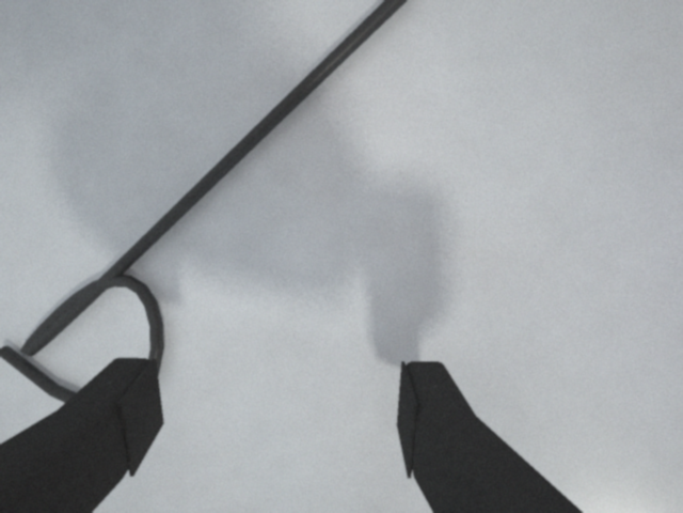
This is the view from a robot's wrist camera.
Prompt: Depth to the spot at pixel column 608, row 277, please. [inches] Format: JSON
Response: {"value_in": 4.2}

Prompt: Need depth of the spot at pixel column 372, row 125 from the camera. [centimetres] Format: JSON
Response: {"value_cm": 12.2}

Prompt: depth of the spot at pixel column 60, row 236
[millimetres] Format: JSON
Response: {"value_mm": 152}

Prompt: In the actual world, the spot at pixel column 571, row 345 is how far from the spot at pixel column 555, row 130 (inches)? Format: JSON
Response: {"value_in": 2.2}

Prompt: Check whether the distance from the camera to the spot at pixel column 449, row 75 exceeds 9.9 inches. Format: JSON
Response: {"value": false}

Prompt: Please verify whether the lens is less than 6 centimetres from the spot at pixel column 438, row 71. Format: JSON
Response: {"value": false}

